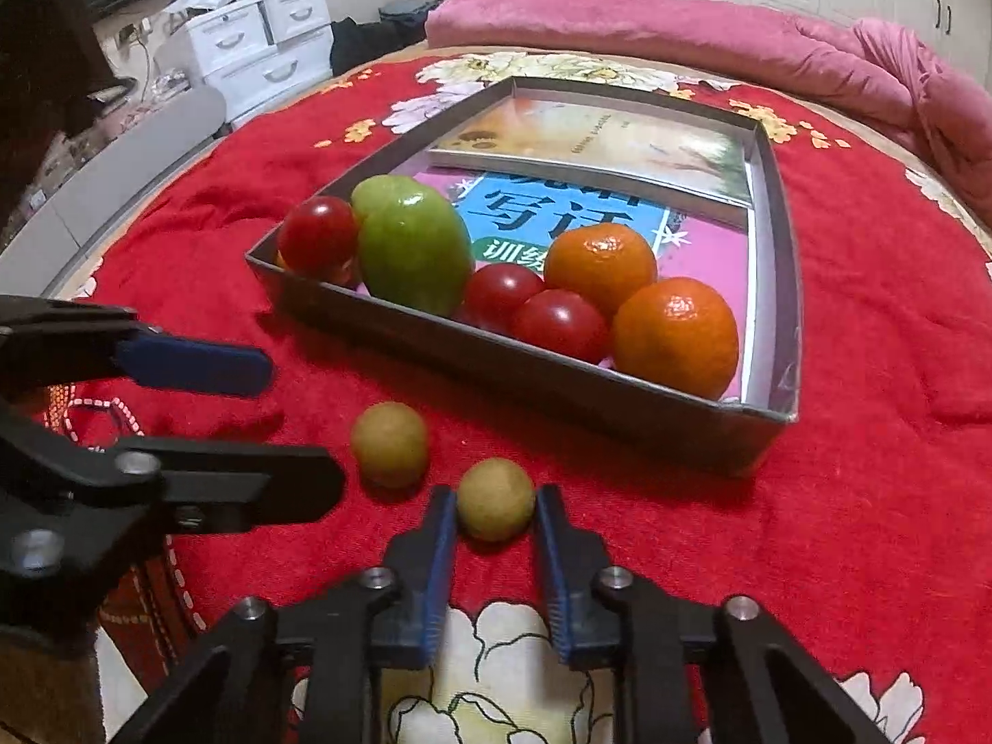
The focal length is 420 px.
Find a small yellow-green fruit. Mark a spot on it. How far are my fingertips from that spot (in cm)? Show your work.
Where the fingertips would meet: pixel (502, 504), depth ≈ 12.9 cm
Small yellow-green fruit: pixel (493, 492), depth ≈ 11.2 cm
Ahead = object depth − fingertip depth = 11.2 − 12.9 = -1.7 cm
Right of the fingertips ≈ -0.2 cm
Down from the fingertips ≈ -0.9 cm
Total distance = √(ahead² + right² + down²) = √((-1.7)² + (-0.2)² + (-0.9)²) = 1.9 cm
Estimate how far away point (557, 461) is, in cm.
12.9
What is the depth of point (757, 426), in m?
0.096
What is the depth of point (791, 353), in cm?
10.9
